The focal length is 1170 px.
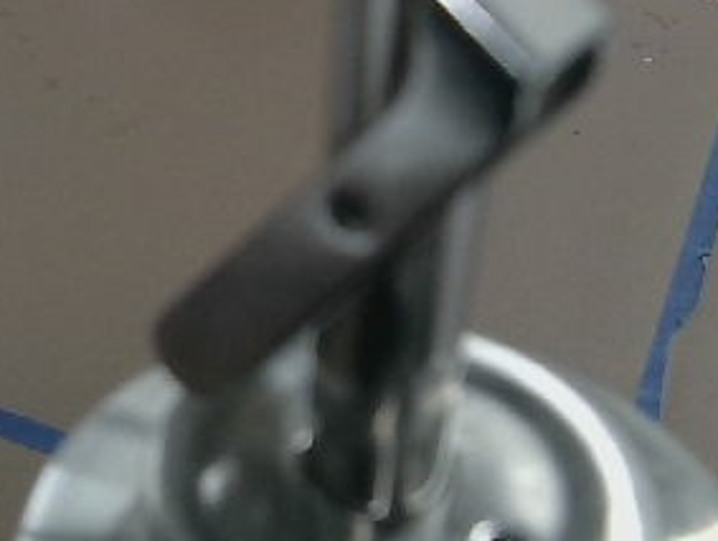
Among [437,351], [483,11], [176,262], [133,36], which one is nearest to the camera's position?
[483,11]

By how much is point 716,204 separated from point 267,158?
0.17 metres

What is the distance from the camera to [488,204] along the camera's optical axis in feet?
1.48

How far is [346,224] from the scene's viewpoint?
0.379ft

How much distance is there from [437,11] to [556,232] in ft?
1.10

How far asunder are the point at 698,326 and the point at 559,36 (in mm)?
311

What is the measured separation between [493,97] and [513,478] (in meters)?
0.05

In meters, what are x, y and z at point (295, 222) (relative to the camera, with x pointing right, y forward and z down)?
(-0.006, 0.119, -0.005)

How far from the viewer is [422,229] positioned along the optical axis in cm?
11.6

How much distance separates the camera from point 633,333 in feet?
1.30

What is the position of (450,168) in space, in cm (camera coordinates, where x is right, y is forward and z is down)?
(0.8, 11.1, -1.0)

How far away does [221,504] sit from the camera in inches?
5.35

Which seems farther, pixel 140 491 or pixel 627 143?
pixel 627 143

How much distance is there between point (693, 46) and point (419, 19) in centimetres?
48.7

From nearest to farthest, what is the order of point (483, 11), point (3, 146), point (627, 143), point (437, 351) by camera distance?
point (483, 11) < point (437, 351) < point (3, 146) < point (627, 143)

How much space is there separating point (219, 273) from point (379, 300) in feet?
0.06

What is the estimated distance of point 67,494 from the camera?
151 millimetres

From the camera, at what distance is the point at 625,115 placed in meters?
0.51

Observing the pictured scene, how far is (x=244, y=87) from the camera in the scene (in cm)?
51.1

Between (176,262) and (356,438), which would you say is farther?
(176,262)

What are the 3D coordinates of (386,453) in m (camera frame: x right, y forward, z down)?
(0.003, 0.133, 0.020)

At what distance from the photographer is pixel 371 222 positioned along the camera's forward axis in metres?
0.12

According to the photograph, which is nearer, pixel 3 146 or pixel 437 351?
pixel 437 351
